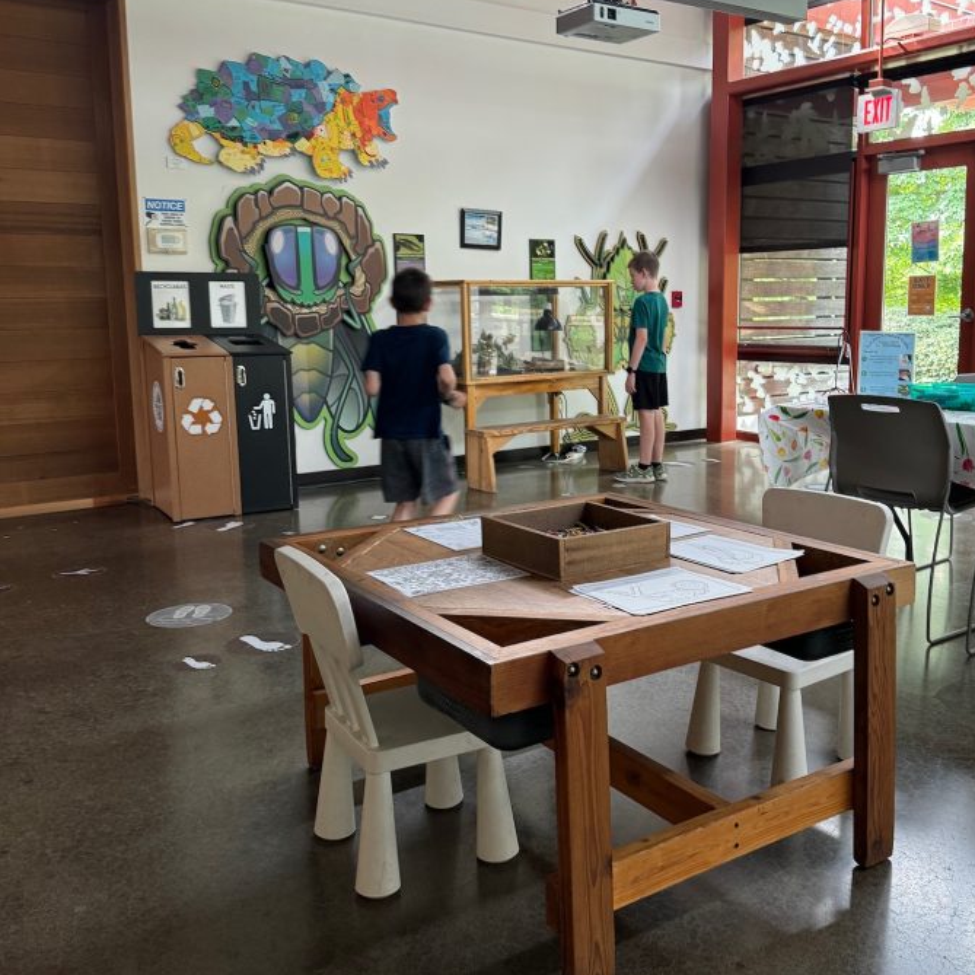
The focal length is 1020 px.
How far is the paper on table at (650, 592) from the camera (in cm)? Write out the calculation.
Edge pixels: (572, 591), (750, 589)
Real span ~ 36.5 cm
Span in the image = sqrt((750 - 572)**2 + (591 - 589)**2) = 178 px
Depth = focal length * real span / span in the image = 1020 * 36.5 / 178 = 209.2 cm
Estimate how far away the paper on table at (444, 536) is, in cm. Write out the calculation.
Edge pixels: (406, 531), (480, 521)
Real span ~ 19.4 cm
Span in the image = sqrt((480 - 406)**2 + (531 - 521)**2) = 75 px
Depth = focal length * real span / span in the image = 1020 * 19.4 / 75 = 263.8 cm
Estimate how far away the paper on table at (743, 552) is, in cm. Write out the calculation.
Edge pixels: (671, 544), (783, 562)
Real span ~ 26.3 cm
Span in the image = sqrt((783 - 671)**2 + (562 - 544)**2) = 113 px
Depth = focal length * real span / span in the image = 1020 * 26.3 / 113 = 237.4 cm
